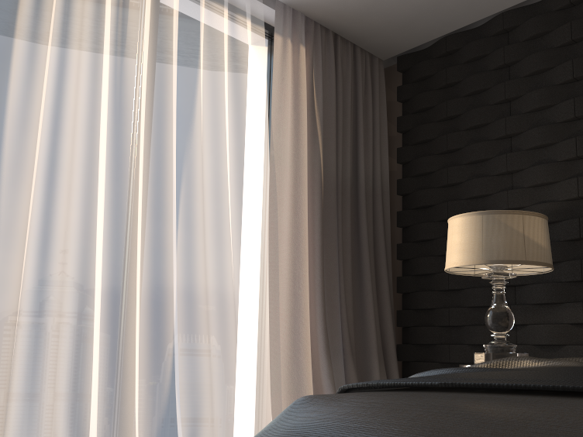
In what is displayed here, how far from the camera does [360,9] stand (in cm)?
375

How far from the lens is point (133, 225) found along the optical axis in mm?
2861

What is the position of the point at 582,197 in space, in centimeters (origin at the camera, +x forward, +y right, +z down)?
(315, 139, -10)

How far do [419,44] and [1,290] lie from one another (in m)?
2.77

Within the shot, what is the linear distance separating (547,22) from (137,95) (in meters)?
2.08

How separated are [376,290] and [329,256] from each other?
47cm

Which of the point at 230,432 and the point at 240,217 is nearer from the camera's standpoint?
the point at 230,432

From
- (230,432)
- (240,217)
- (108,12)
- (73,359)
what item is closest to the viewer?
(73,359)

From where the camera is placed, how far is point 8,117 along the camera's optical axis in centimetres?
260

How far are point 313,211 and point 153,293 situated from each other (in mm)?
1038

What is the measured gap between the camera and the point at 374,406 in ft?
4.10

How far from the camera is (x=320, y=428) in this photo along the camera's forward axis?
4.10 ft

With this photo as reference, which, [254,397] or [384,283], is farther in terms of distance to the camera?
[384,283]

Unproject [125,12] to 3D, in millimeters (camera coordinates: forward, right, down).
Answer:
(2988, -699, -875)

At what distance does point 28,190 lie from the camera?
2.57m

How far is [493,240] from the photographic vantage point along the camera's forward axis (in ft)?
8.93

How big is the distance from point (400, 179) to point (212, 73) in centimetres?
137

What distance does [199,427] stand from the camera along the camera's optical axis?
304cm

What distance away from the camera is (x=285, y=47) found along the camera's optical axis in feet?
12.1

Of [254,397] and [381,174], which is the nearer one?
[254,397]

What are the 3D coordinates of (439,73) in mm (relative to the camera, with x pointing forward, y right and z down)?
(3988, 878, -857)

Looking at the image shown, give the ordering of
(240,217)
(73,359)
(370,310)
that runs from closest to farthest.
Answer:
(73,359) < (240,217) < (370,310)

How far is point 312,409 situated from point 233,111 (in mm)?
2312
